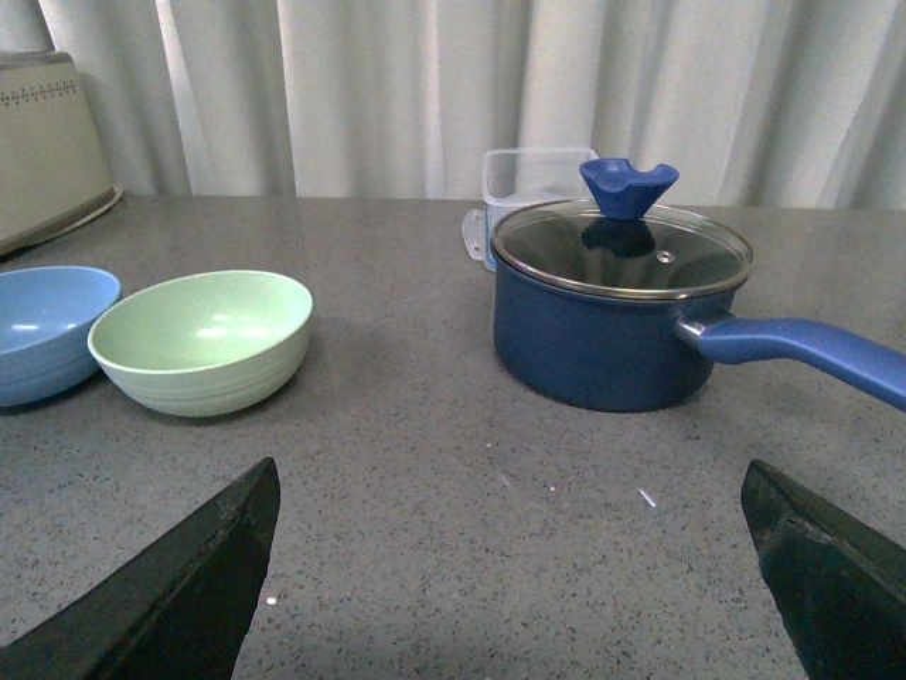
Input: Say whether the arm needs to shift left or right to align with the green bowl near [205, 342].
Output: left
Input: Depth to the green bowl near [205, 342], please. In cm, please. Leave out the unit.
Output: 41.9
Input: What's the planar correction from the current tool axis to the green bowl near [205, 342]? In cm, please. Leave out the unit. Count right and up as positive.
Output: -19.4, -13.7
